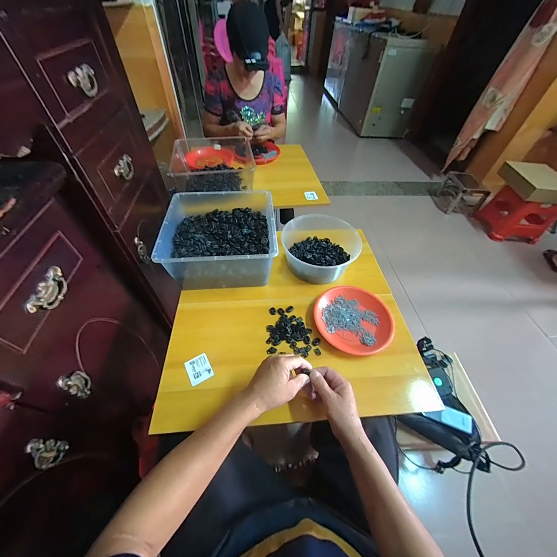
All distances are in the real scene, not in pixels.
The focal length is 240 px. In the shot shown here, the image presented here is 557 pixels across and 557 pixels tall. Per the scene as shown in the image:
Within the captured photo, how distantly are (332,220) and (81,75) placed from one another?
2.132 feet

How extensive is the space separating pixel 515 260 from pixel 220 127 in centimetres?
224.2

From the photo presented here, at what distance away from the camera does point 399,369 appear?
0.541m

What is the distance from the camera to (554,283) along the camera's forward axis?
174.0 cm

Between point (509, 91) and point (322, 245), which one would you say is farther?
point (509, 91)

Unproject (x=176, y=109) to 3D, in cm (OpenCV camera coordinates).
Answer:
(-67.1, -111.2, 157.1)

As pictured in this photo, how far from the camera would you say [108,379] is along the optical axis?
61.4 cm

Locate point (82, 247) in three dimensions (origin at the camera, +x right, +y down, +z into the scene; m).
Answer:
(-0.409, -0.065, 0.501)

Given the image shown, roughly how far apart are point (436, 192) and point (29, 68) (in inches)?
97.21

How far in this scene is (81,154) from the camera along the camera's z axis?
45.9 centimetres

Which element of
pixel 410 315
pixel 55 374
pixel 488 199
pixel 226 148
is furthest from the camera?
pixel 488 199

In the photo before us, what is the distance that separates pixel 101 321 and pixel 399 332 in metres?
0.720

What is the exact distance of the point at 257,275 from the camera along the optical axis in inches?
25.98

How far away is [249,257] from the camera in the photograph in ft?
1.872

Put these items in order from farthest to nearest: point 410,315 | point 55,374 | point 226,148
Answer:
point 410,315, point 226,148, point 55,374

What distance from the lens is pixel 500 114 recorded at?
66.53 inches

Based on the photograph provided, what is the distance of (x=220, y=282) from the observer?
0.665 meters

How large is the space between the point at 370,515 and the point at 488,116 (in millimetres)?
2533

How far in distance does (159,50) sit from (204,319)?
5.365 ft

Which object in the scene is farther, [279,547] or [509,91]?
[509,91]

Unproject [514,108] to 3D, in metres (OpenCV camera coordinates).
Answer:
(1.564, -1.127, 1.589)

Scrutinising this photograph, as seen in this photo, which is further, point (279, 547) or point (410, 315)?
point (410, 315)

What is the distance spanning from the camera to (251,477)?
491 millimetres
